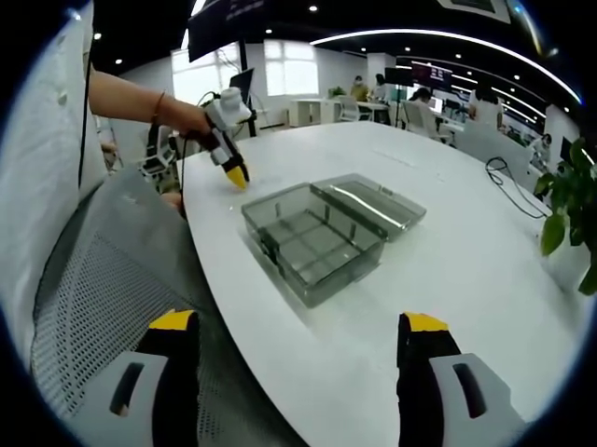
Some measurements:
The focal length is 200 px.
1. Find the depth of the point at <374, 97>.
around 329.6 cm
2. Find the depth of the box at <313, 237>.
around 27.5 cm
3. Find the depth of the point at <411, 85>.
around 232.1 cm
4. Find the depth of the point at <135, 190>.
around 22.0 cm
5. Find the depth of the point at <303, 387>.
around 12.8 cm
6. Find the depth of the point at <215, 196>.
around 39.5 cm
